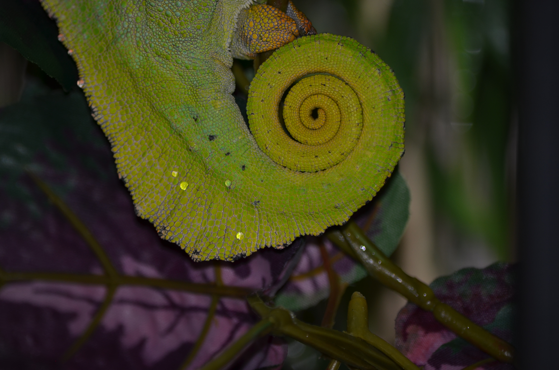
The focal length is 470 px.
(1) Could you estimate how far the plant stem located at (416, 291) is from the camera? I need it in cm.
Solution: 12.2 cm
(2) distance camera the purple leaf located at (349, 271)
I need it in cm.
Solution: 13.7 cm
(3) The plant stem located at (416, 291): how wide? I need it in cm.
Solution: 0.6 cm
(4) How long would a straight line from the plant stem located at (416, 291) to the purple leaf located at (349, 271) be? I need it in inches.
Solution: 0.8 in
